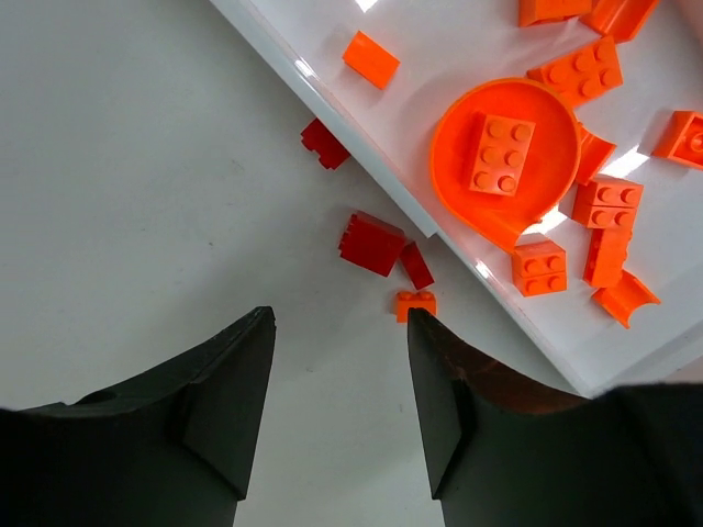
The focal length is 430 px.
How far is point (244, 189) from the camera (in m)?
0.166
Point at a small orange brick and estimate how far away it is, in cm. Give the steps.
Position in the image: (421, 296)
Edges: (395, 306), (436, 306)
Apparent span = 436 - 395 = 41 px
Actual span ≈ 1.6 cm
Distance from the camera = focal length * actual span / apparent span = 430 * 1.6 / 41 = 16.8 cm
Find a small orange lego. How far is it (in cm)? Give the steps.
Position in the image: (365, 55)
Edges: (349, 44), (391, 76)
Apparent span = sqrt((391 - 349)^2 + (76 - 44)^2) = 53 px
Actual span ≈ 1.6 cm
Distance from the camera = focal length * actual span / apparent span = 430 * 1.6 / 53 = 13.0 cm
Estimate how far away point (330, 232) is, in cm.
17.0
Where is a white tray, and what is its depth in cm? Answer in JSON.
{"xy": [453, 44], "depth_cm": 14.2}
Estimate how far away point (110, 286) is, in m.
0.181
